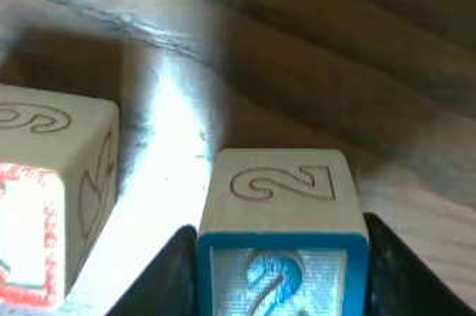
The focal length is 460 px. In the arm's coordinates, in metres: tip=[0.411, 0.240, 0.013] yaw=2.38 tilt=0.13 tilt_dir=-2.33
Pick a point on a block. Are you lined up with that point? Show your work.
Block: at (0, 171)
Where the gripper would land: (265, 260)
Offset right in the image ≈ -0.042 m
Offset up in the image ≈ 0.028 m
Image right, in the arm's axes = (cos(yaw), sin(yaw)) = (cos(2.38), sin(2.38)) = (-0.724, 0.690)
Image up, in the arm's axes = (-sin(yaw), cos(yaw)) = (-0.690, -0.724)
Move = offset right × image right + offset up × image up = -0.042 × (-0.724, 0.690) + 0.028 × (-0.690, -0.724) = (0.011, -0.049) m
Goal = tip + move = (0.411, 0.240) + (0.011, -0.049) = (0.422, 0.191) m
Distance to move = √(0.011² + (-0.049)²) = 0.050 m
Lined up (within 0.02 m)? 0.050 ≥ 0.02, so no
